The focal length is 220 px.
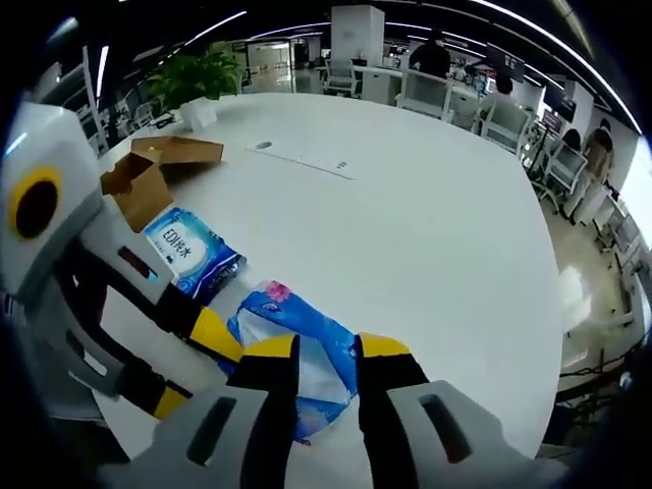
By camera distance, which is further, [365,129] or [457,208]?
[365,129]

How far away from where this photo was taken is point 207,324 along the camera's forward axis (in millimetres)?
95

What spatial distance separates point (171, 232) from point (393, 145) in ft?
1.600

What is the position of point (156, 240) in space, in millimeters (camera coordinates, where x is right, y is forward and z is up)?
(-232, 224, -1)

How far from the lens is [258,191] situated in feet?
1.143

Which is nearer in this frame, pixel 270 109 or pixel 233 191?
pixel 233 191

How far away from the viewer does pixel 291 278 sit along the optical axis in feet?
0.786

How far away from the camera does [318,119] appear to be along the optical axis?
23.14 inches

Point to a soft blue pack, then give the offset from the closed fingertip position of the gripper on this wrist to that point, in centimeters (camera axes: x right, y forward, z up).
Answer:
(288, 327), offset (-4.0, 2.0, -0.9)

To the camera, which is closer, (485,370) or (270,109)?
(485,370)

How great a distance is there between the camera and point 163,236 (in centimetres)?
22.9

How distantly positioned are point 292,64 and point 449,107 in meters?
5.071

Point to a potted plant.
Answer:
(199, 71)

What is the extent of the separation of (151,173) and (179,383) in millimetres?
341

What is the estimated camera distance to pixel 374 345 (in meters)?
0.088

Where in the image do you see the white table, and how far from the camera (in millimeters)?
(408,203), 322 millimeters

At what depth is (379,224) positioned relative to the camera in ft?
0.957

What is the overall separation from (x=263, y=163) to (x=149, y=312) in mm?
390

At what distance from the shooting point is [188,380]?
15.4 cm

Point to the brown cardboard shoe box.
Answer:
(143, 178)

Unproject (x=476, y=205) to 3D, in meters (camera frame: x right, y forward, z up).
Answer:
(0.276, 0.324, 0.065)
